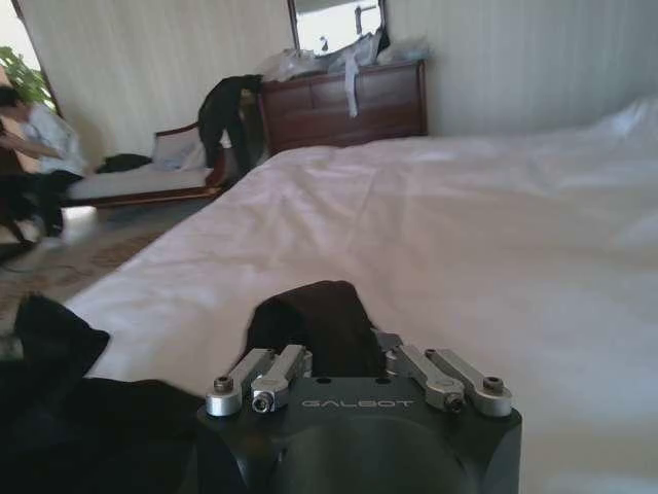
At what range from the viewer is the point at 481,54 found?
287.2 cm

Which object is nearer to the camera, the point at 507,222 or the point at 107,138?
the point at 507,222

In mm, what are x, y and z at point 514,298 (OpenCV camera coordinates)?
(205, 53, 433)

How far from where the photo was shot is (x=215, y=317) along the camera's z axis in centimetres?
48.8

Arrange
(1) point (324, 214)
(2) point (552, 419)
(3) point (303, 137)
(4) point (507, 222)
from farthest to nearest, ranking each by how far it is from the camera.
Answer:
(3) point (303, 137) > (1) point (324, 214) > (4) point (507, 222) > (2) point (552, 419)

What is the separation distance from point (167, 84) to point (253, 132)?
1137mm

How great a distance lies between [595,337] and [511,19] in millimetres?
3094

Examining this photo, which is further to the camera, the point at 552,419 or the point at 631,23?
the point at 631,23

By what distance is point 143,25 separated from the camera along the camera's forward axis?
3294 mm

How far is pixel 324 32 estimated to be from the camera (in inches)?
117.51

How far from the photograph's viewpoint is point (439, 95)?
3.040 metres

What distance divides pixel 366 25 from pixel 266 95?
0.896 metres

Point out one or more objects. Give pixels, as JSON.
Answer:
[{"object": "clothes", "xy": [308, 320]}]

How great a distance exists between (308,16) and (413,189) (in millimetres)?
2657

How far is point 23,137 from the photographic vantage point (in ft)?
10.015

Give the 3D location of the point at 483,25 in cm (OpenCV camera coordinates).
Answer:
(111.7, -157.3, 279.6)

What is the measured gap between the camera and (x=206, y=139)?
9.082ft

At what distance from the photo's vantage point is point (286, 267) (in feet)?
1.880
